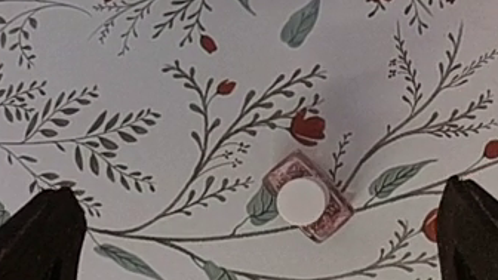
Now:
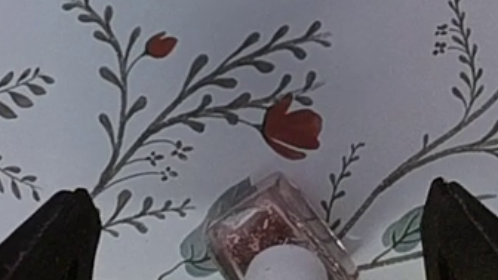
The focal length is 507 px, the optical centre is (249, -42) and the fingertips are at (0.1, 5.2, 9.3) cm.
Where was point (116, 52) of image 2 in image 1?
[199, 94]
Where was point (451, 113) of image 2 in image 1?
[403, 111]
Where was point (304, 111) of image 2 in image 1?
[314, 117]
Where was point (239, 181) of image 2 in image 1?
[279, 162]
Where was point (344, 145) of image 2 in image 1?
[339, 135]
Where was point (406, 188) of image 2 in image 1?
[380, 158]
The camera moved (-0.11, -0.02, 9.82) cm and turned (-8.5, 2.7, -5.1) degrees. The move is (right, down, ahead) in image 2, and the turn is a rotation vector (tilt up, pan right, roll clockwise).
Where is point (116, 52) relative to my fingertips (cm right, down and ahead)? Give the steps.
Match in image 1: (199, 94)
Lens distortion: small
Corrected for the turn = (199, 94) rotated by (8.5, -2.7, 5.1) degrees = (168, 11)
Parallax in x = 168 - 116 = 52 px
Pixels from centre = 168 - 249 = -81 px
Depth = (focal length * move right - pixels from centre * move ahead) / parallax = (507 * (-0.11) - (-81) * 9.82) / 52 = (-55.77 - (-795.42)) / 52 = 739.65 / 52 = 14.2 cm
Right of the camera: about -3.9 cm
Down from the camera: about 2.7 cm
Offset = (right, down, depth) - fingertips = (-3.9, 2.7, 14.2) - (0.1, 5.2, 9.3) = (-4.0, -2.5, 4.9) cm
Between the fingers? no
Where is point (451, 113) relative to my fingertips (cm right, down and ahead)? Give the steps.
Match in image 1: (403, 111)
Lens distortion: large, but it mostly cancels out here
Corrected for the turn = (403, 111) rotated by (8.5, -2.7, 5.1) degrees = (362, 42)
Parallax in x = 362 - 451 = -89 px
Pixels from centre = 362 - 249 = 113 px
Depth = (focal length * move right - pixels from centre * move ahead) / parallax = (507 * (-0.11) - 113 * 9.82) / (-89) = (-55.77 - 1109.66) / (-89) = -1165.43 / (-89) = 13.1 cm
Right of the camera: about 5.7 cm
Down from the camera: about 4.4 cm
Offset = (right, down, depth) - fingertips = (5.7, 4.4, 13.1) - (0.1, 5.2, 9.3) = (5.6, -0.8, 3.8) cm
Between the fingers? no
